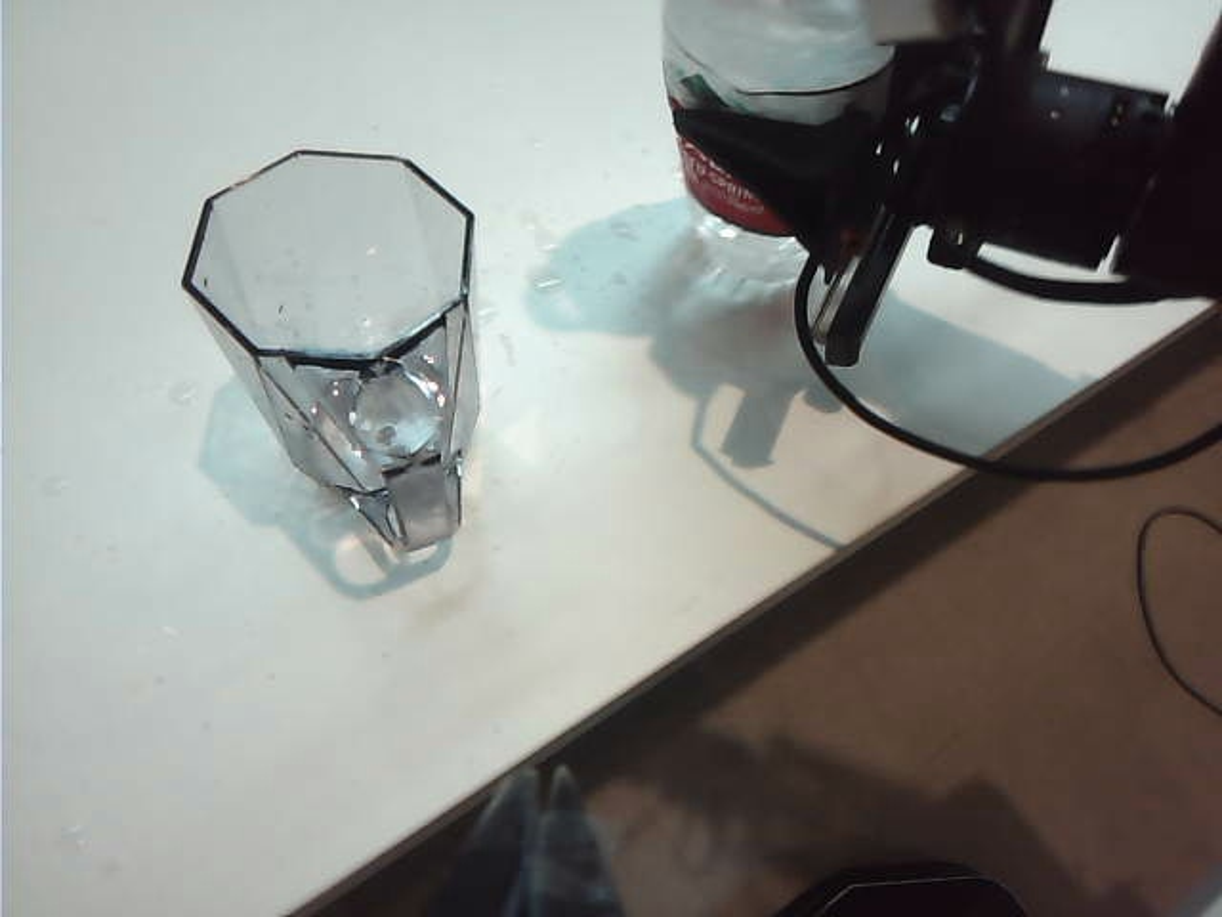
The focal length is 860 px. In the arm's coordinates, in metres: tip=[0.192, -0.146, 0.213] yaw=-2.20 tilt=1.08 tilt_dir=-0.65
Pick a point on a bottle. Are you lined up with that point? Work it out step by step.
Bottle: at (795, 62)
Going straight down, the gripper lands: below the image
Offset right in the image ~ 0.059 m
Offset up in the image ~ 0.230 m
Image right, in the arm's axes = (cos(yaw), sin(yaw)) = (cos(-2.20), sin(-2.20)) = (-0.589, -0.808)
Image up, in the arm's axes = (-sin(yaw), cos(yaw)) = (0.808, -0.589)
Move = offset right * image right + offset up * image up = 0.059 * (-0.589, -0.808) + 0.230 * (0.808, -0.589) = (0.151, -0.183) m
New position = tip + move = (0.192, -0.146) + (0.151, -0.183) = (0.343, -0.329) m
Distance to move = sqrt(0.151**2 + (-0.183)**2) = 0.237 m
Lined up (within 0.02 m)? 0.237 >= 0.02, so no
